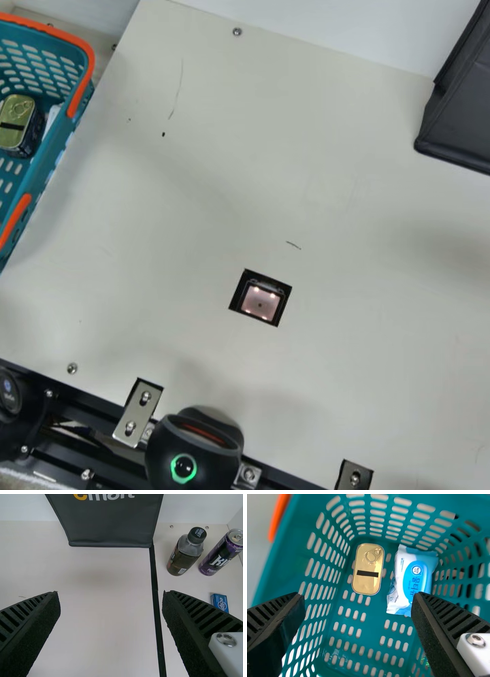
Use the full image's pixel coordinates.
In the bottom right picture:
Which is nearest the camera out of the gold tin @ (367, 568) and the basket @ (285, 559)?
The basket
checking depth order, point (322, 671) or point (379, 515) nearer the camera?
Point (379, 515)
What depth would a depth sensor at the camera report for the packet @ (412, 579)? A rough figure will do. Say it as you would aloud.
Two hundred eighty-five millimetres
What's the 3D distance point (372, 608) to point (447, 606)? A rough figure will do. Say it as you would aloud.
Two hundred fifty-two millimetres
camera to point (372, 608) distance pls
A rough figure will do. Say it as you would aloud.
Three hundred thirty-nine millimetres
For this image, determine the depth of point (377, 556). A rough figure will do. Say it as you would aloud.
Two hundred ninety-five millimetres
